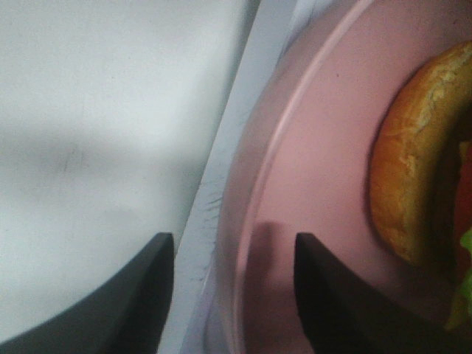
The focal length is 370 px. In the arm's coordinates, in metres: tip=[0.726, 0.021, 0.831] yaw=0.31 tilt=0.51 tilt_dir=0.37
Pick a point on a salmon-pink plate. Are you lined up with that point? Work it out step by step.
Salmon-pink plate: pixel (317, 147)
Going straight down, the gripper lands at: (157, 179)
Offset right in the image ≈ 0.056 m
Offset up in the image ≈ 0.023 m
Image right, in the arm's axes = (cos(yaw), sin(yaw)) = (cos(0.31), sin(0.31)) = (0.952, 0.305)
Image up, in the arm's axes = (-sin(yaw), cos(yaw)) = (-0.305, 0.952)
Move = offset right × image right + offset up × image up = 0.056 × (0.952, 0.305) + 0.023 × (-0.305, 0.952) = (0.046, 0.039) m
New position = tip + move = (0.726, 0.021) + (0.046, 0.039) = (0.772, 0.060) m
Length of the move = √(0.046² + 0.039²) = 0.060 m
Lined up (within 0.02 m)? 0.060 ≥ 0.02, so no
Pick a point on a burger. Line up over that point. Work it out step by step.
Burger: pixel (413, 163)
Going straight down, the gripper lands at: (157, 179)
Offset right in the image ≈ 0.094 m
Offset up in the image ≈ 0.015 m
Image right, in the arm's axes = (cos(yaw), sin(yaw)) = (cos(0.31), sin(0.31)) = (0.952, 0.305)
Image up, in the arm's axes = (-sin(yaw), cos(yaw)) = (-0.305, 0.952)
Move = offset right × image right + offset up × image up = 0.094 × (0.952, 0.305) + 0.015 × (-0.305, 0.952) = (0.085, 0.043) m
New position = tip + move = (0.726, 0.021) + (0.085, 0.043) = (0.811, 0.064) m
Length of the move = √(0.085² + 0.043²) = 0.095 m
Lined up before moving (within 0.02 m)? 0.095 ≥ 0.02, so no
